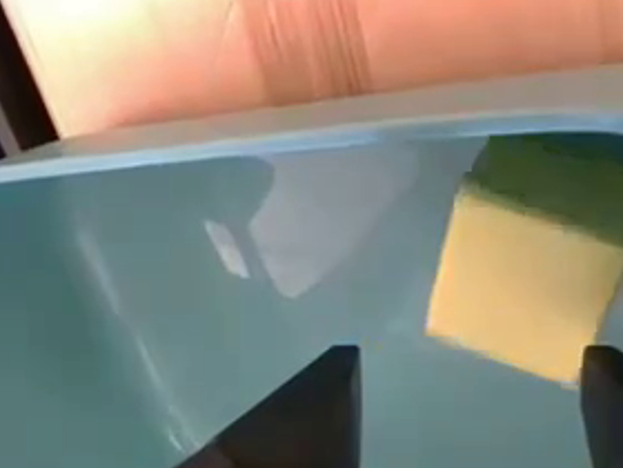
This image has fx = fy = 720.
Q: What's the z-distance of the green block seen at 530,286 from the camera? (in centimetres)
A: 11.5
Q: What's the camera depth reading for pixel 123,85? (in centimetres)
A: 17.9
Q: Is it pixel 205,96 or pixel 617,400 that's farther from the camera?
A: pixel 205,96
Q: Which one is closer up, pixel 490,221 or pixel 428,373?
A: pixel 490,221
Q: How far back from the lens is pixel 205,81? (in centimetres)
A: 16.7
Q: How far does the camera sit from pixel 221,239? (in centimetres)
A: 18.6
